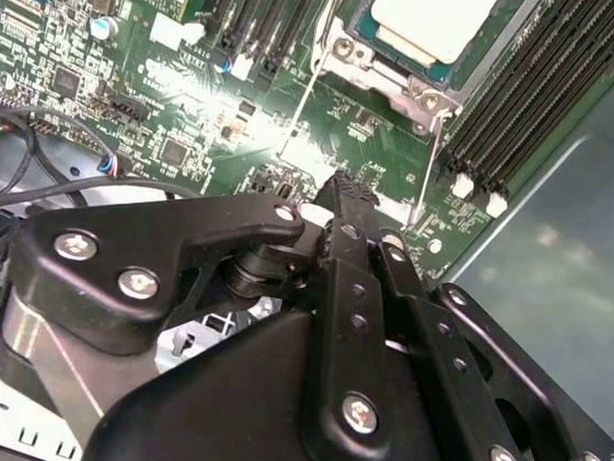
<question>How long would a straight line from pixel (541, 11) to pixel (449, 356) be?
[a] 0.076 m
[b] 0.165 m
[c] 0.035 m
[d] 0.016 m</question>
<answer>[b]</answer>
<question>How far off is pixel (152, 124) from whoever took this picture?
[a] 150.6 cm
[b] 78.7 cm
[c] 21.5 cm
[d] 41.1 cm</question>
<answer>[c]</answer>
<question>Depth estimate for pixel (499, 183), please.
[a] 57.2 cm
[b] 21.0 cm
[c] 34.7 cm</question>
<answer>[b]</answer>
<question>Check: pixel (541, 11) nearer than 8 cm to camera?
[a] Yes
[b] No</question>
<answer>[b]</answer>
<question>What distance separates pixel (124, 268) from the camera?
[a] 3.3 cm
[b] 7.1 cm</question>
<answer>[b]</answer>
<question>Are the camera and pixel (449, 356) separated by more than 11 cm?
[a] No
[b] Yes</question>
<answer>[a]</answer>
